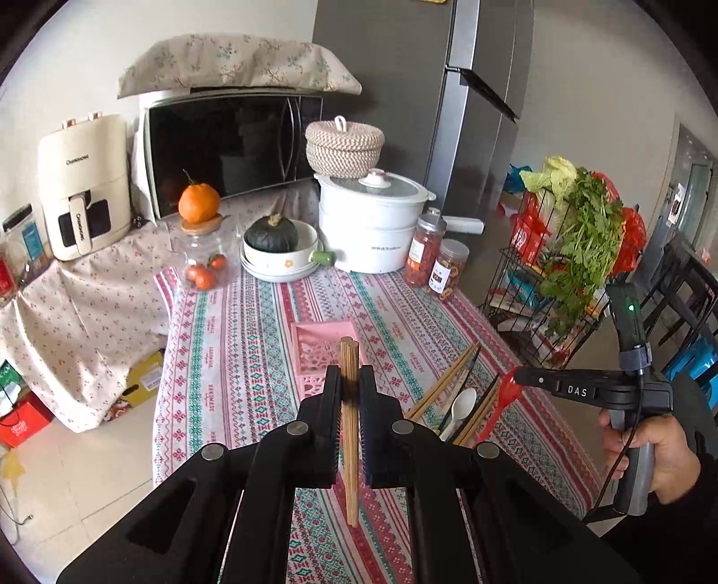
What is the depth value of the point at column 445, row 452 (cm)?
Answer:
About 6.7 cm.
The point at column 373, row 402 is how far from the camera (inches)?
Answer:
That's 3.8 in.
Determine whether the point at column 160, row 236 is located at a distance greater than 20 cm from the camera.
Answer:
Yes
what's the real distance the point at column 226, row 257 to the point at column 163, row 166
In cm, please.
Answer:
The distance is about 25.2 cm.
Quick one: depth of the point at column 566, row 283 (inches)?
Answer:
The depth is 14.2 in.
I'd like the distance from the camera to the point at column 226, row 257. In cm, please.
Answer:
The depth is 55.6 cm.
